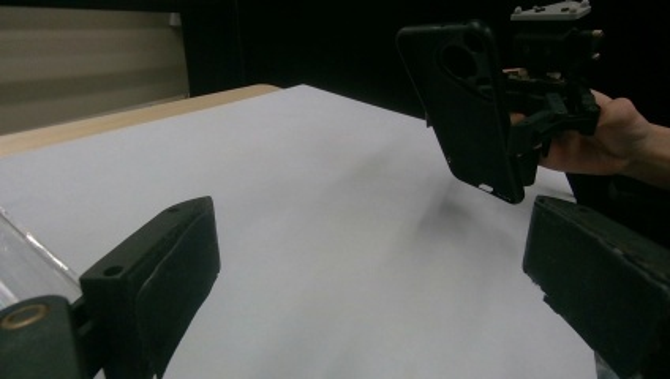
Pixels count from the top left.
[INFO] the case @ [468, 101] or pixel [272, 81] nearer camera: case @ [468, 101]
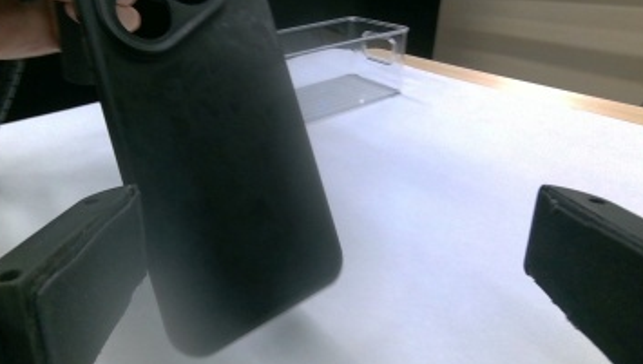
[INFO] pixel [473, 49] or the case @ [223, 163] nearer camera: case @ [223, 163]
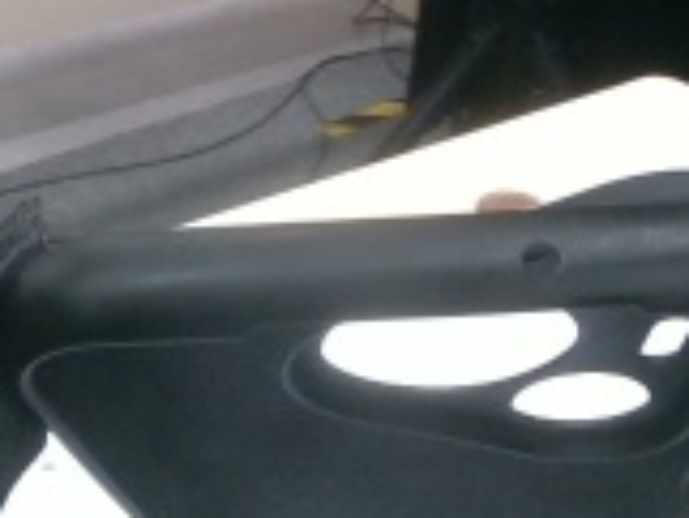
[INFO] pixel [648, 10] or pixel [216, 44] nearer camera: pixel [648, 10]
